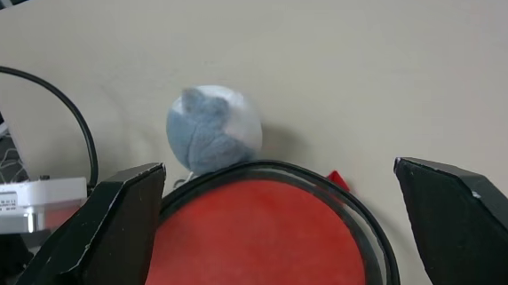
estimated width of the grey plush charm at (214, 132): 7.2cm
